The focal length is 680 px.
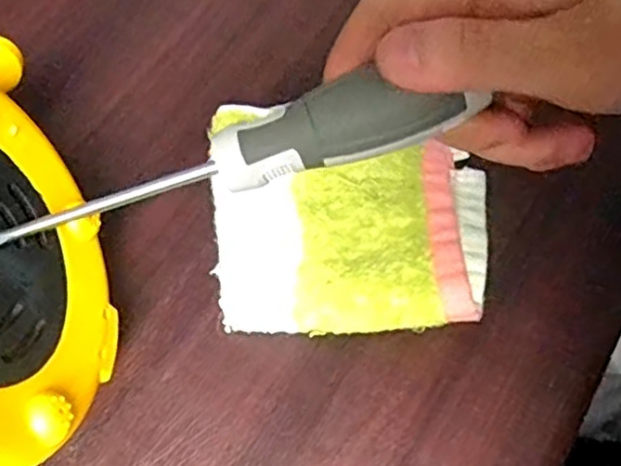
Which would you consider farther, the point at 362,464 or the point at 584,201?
the point at 584,201

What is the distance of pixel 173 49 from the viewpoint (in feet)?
1.530

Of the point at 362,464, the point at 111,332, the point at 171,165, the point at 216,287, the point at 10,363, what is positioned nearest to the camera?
the point at 10,363

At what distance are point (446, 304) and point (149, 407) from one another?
15.4 cm

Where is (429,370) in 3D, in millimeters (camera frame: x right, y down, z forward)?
(59, 69, 347)

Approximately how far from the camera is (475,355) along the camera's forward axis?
352 mm

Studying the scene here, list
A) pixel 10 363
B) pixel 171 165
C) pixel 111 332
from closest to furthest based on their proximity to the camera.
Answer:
pixel 10 363 < pixel 111 332 < pixel 171 165

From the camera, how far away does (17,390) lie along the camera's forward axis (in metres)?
0.234

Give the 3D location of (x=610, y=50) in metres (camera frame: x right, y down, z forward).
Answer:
(0.080, -0.049, 0.186)

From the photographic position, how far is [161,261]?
0.373m

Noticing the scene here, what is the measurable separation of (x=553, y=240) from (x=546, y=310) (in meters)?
0.038

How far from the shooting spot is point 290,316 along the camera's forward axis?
343mm

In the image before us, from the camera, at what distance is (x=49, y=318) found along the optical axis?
264mm

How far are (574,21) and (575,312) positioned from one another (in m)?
0.213

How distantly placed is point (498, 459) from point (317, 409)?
8.7cm

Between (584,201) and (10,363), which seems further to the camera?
(584,201)

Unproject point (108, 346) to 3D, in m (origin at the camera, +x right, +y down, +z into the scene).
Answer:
(-0.086, 0.048, 0.286)

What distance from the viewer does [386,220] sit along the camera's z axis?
0.360 m

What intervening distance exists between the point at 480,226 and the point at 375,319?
0.081 m

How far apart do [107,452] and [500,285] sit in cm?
21.7

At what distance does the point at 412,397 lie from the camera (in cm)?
33.9

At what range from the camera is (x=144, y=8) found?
0.483 metres
